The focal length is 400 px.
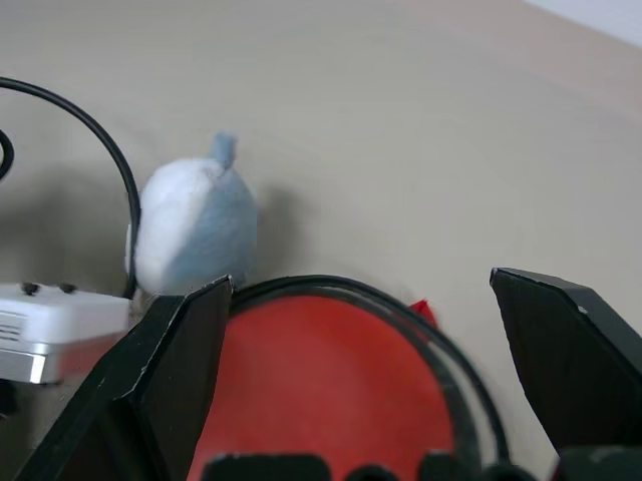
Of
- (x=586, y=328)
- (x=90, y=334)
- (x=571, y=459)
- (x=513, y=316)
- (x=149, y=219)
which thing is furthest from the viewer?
(x=149, y=219)

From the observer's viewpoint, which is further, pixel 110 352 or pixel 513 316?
pixel 513 316

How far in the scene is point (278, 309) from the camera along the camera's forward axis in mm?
234

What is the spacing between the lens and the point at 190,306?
3.01 inches

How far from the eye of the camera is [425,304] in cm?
25.2

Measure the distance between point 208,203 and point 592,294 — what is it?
0.179m

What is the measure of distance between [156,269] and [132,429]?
156 millimetres

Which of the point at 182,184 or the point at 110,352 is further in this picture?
the point at 182,184

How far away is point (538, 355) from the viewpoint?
3.22 inches

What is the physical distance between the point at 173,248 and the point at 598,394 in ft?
0.612

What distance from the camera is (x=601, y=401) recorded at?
6.4cm

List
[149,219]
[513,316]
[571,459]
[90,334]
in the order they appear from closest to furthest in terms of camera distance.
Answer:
[571,459], [513,316], [90,334], [149,219]

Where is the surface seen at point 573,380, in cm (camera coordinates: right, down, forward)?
(4.7, 2.5, 7.1)

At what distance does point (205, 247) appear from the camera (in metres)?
0.213

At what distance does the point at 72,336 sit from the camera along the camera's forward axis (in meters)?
0.129

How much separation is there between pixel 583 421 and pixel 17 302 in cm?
15.2

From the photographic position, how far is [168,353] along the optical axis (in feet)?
0.215

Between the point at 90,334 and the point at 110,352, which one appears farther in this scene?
the point at 90,334

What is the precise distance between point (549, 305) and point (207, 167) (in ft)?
0.610

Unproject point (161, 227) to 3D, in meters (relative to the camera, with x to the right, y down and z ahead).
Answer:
(-0.081, -0.007, 0.206)

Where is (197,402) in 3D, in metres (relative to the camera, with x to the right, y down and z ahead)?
(-0.023, 0.032, 0.077)

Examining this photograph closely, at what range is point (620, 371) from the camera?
0.062m

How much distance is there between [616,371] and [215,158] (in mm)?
215
